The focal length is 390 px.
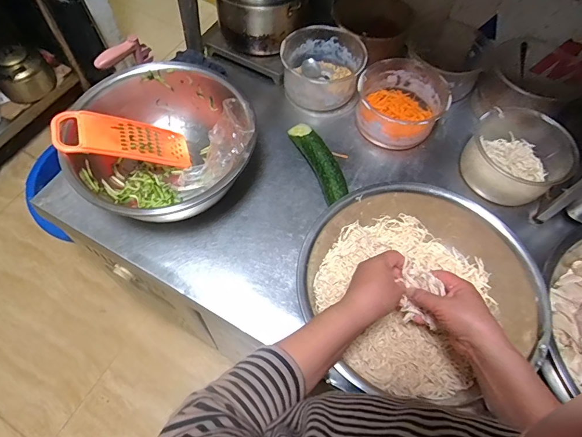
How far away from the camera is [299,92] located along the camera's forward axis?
841 mm

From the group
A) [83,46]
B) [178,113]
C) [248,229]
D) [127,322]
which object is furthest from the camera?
[83,46]

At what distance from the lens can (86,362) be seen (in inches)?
51.82

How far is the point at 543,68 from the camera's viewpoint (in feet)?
2.84

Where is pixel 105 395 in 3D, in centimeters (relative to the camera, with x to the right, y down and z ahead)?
(-62.5, 59.4, 127.1)

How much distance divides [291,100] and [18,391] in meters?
1.31

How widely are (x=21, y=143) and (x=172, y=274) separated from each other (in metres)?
1.50

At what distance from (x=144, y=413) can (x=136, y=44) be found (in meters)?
1.13

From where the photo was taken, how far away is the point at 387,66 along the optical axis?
2.781 feet

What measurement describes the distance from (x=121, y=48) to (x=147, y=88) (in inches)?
10.07

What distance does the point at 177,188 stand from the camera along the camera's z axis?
2.412 feet

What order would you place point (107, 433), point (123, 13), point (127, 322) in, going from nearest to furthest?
point (107, 433) → point (127, 322) → point (123, 13)

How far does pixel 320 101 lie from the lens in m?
0.84

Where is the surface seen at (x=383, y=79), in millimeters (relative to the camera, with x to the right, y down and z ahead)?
(203, -304, 865)

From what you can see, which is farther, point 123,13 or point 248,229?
point 123,13

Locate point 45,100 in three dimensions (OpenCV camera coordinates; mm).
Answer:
(-1078, -516, 1646)

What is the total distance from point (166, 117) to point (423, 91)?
55.2 centimetres

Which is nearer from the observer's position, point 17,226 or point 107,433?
point 107,433

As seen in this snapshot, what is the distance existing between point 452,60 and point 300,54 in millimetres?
374

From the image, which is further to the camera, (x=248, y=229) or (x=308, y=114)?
(x=308, y=114)

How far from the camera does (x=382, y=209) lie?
675 mm

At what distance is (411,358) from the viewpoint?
566 millimetres

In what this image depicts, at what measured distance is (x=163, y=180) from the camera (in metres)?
0.76
